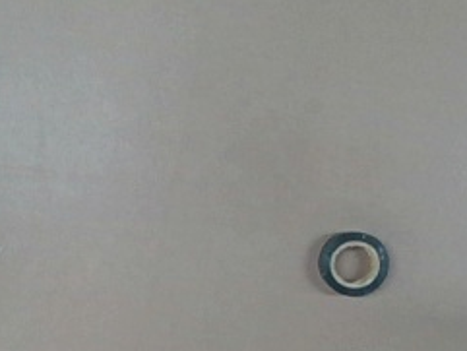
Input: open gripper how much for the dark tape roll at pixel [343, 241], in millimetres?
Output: 56 millimetres
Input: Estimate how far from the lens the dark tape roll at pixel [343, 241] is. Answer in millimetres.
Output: 608 millimetres
